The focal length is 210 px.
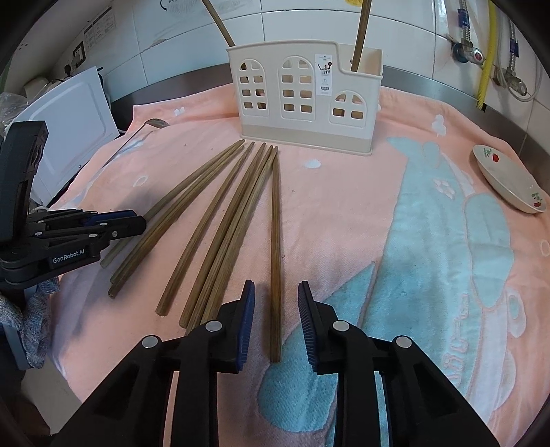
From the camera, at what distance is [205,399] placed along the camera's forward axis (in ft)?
0.143

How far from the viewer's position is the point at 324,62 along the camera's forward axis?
166 millimetres

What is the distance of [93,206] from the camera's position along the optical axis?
225mm

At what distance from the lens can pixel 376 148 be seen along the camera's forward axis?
0.832ft

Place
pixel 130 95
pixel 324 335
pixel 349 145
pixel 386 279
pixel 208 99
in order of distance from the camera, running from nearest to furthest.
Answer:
pixel 324 335 → pixel 386 279 → pixel 349 145 → pixel 208 99 → pixel 130 95

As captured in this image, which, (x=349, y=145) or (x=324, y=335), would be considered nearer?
(x=324, y=335)

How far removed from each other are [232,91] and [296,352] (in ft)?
1.378

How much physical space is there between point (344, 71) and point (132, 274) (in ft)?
0.937

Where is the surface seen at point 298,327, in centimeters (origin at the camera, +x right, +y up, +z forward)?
(1.5, -5.7, 11.8)

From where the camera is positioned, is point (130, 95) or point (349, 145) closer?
point (349, 145)

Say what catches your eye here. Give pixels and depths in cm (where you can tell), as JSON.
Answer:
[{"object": "holder", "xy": [301, 92], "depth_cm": 20.5}, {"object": "white dish", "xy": [508, 182]}, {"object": "yellow hose", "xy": [486, 65]}]

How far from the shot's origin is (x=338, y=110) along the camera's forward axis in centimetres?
20.8

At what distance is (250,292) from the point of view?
110 millimetres

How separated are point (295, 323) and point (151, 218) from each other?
0.171 meters

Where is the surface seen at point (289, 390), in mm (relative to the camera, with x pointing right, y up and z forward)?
(9, -86, 93)

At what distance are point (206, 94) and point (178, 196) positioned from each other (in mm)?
293

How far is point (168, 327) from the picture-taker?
0.121 m

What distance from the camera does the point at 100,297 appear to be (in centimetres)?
13.4
